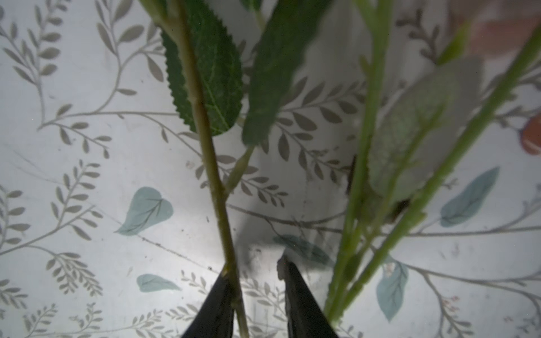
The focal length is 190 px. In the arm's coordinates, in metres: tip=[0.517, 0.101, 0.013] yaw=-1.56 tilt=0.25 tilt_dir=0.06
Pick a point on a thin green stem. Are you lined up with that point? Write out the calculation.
Thin green stem: at (479, 122)
Spot straight below the gripper: (263, 273)
Error right in the image: about 0.084 m
Error up in the image: about 0.069 m
Image right, in the arm's axes = (cos(yaw), sin(yaw)) = (cos(-1.56), sin(-1.56)) = (0.011, -1.000)
Image up, in the arm's axes = (-sin(yaw), cos(yaw)) = (1.000, 0.011)
Move = error right * image right + error up * image up = 0.084 * (0.011, -1.000) + 0.069 * (1.000, 0.011) = (0.070, -0.083) m
New position = tip + move = (0.517, 0.101) + (0.070, -0.083) = (0.587, 0.018) m
Length of the move = sqrt(0.070^2 + (-0.083)^2) = 0.109 m
Lined up (within 0.02 m)? 0.109 >= 0.02, so no
